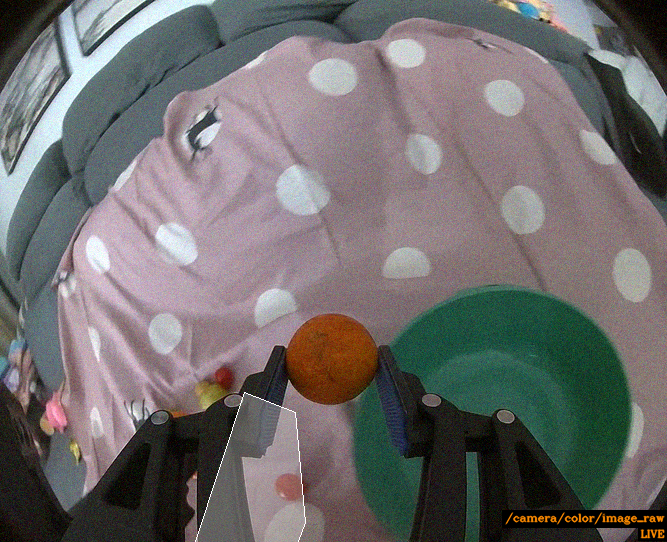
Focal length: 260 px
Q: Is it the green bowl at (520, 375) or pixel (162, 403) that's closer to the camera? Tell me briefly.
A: The green bowl at (520, 375) is closest.
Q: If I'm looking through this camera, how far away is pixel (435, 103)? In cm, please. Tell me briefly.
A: Approximately 30.1 centimeters.
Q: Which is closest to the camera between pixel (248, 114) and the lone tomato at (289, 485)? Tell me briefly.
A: The lone tomato at (289, 485) sits closer.
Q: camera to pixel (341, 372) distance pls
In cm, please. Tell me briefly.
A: Maybe 9.6 centimeters.
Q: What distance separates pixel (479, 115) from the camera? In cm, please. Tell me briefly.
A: It's about 27.6 centimeters away.
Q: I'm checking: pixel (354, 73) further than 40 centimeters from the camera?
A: No
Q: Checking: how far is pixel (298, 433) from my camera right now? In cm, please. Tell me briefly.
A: About 23.4 centimeters from the camera.
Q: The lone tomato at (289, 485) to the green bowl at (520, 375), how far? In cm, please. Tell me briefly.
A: It comes to 23.4 centimeters.
